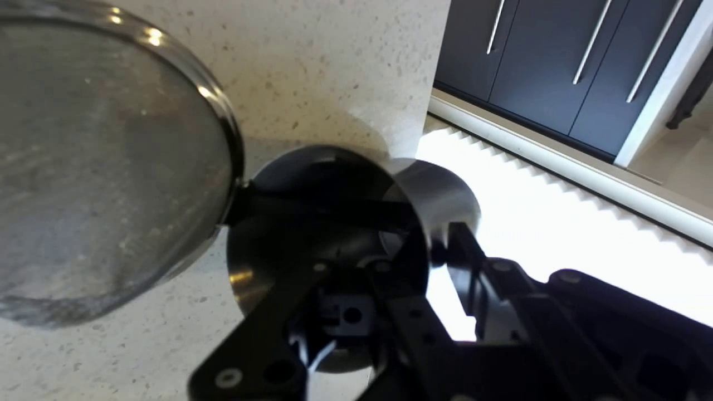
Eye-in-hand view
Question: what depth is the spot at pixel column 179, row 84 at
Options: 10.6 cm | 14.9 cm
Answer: 14.9 cm

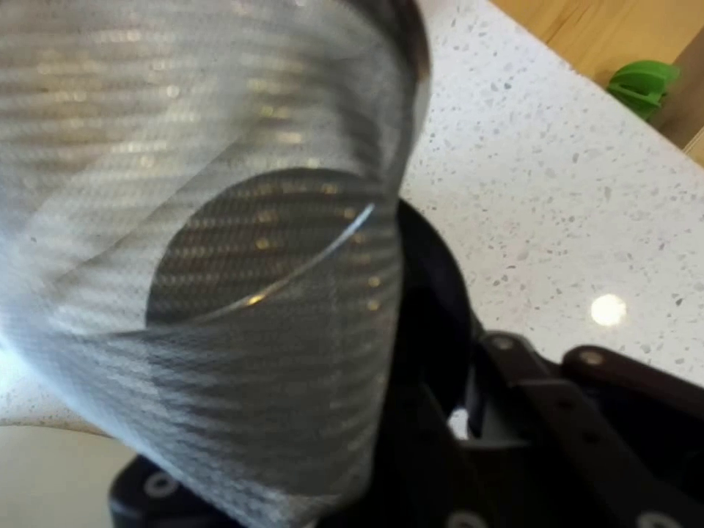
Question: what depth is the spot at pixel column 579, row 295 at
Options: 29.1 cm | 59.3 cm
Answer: 29.1 cm

